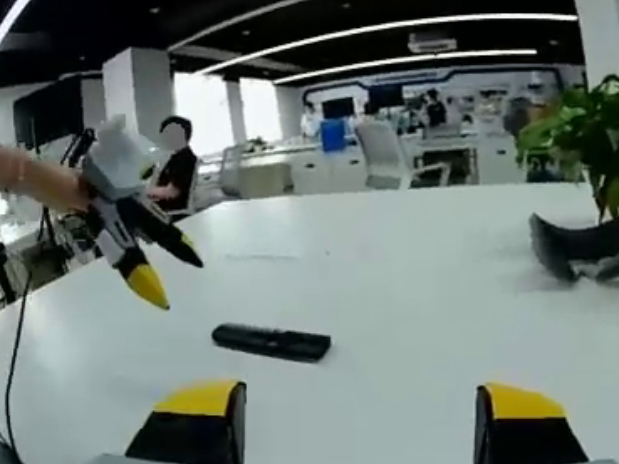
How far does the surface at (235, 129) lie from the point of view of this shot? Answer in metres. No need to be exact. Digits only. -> 4.9
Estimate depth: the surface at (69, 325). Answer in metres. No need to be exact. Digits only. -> 0.5
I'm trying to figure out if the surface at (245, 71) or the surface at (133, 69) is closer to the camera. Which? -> surface at (133, 69)
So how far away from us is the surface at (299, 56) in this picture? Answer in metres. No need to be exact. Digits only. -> 4.7
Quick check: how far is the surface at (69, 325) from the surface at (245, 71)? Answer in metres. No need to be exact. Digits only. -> 5.1
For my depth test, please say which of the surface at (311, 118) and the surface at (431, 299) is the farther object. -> surface at (311, 118)
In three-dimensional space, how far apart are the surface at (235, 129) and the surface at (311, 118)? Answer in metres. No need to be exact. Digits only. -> 1.1
